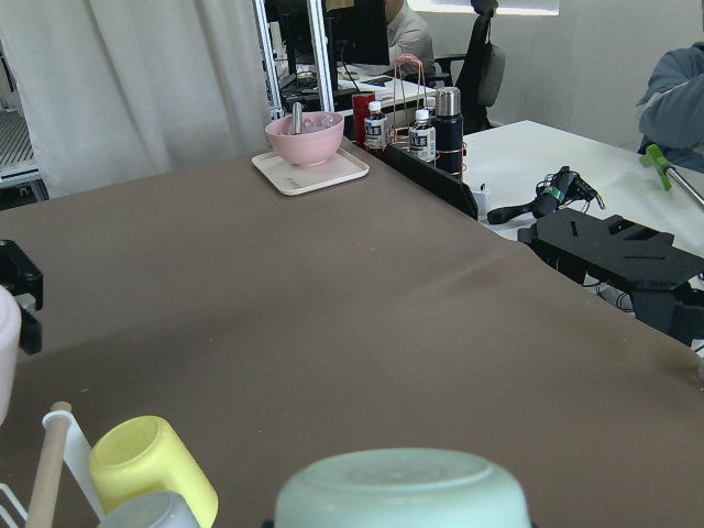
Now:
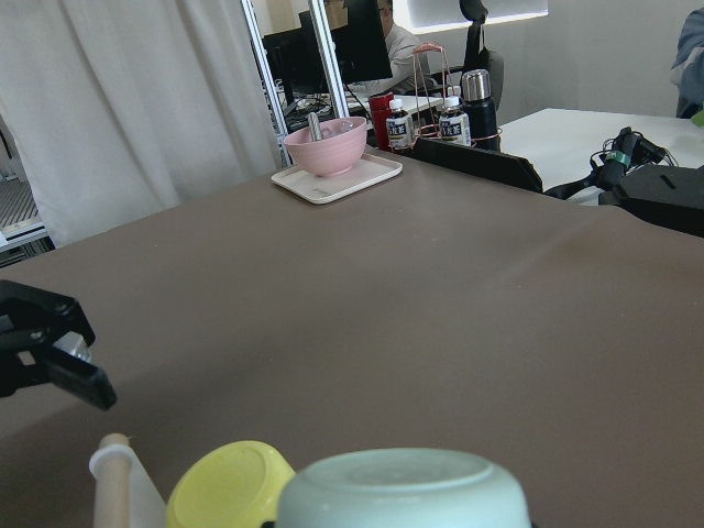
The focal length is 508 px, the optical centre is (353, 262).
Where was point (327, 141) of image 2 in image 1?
[303, 136]
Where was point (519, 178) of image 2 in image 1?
[460, 201]
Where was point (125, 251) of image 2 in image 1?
[109, 214]
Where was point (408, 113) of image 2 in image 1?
[388, 113]
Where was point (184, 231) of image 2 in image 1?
[164, 202]
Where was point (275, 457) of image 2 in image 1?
[167, 428]
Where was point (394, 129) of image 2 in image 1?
[370, 129]
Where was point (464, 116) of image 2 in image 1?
[431, 129]
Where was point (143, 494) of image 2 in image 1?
[79, 441]
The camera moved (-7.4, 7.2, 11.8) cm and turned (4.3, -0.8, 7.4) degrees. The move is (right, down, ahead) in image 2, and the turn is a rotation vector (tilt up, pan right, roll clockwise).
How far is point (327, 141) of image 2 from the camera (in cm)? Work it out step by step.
In image 1: (303, 136)
Lens distortion: small
With the camera's turn undone = (303, 136) rotated by (-4.3, 0.8, -7.4) degrees = (298, 183)
Parallax in y = 183 - 141 = 42 px
Pixels from centre = 183 - 262 = -79 px
Depth = (focal length · move down - pixels from centre · move ahead) / parallax = (508 · 7.2 - (-79) · 11.8) / 42 = (3657.6 - (-932.2)) / 42 = 4589.8 / 42 = 109.3 cm
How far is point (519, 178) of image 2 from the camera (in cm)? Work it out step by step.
In image 1: (460, 201)
Lens distortion: small
With the camera's turn undone = (460, 201) rotated by (-4.3, 0.8, -7.4) degrees = (460, 226)
Parallax in x = 460 - 519 = -59 px
Pixels from centre = 460 - 353 = 107 px
Depth = (focal length · move right - pixels from centre · move ahead) / parallax = (508 · (-7.4) - 107 · 11.8) / (-59) = (-3759.2 - 1262.6) / (-59) = -5021.8 / (-59) = 85.1 cm
